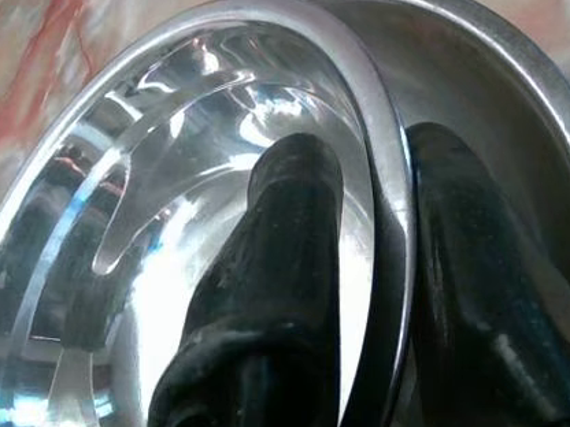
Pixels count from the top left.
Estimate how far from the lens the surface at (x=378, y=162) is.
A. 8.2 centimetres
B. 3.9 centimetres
A

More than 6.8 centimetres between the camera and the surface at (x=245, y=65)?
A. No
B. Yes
B

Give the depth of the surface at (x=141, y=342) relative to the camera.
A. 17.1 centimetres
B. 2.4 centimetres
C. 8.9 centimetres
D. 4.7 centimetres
A

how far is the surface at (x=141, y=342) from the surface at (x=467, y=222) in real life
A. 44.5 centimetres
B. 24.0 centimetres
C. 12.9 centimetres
C

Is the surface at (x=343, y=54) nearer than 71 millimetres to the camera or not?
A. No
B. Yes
A

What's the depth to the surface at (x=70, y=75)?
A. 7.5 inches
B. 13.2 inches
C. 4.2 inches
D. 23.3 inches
B

